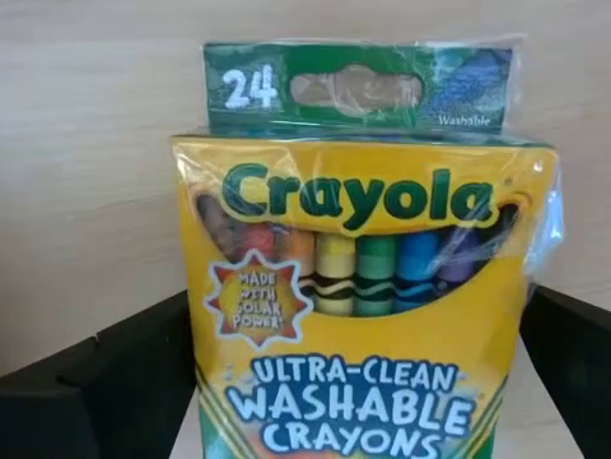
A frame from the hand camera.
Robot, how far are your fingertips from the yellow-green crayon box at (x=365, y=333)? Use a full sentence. Measured from the fingertips, the yellow-green crayon box at (x=365, y=333) is 29mm away.
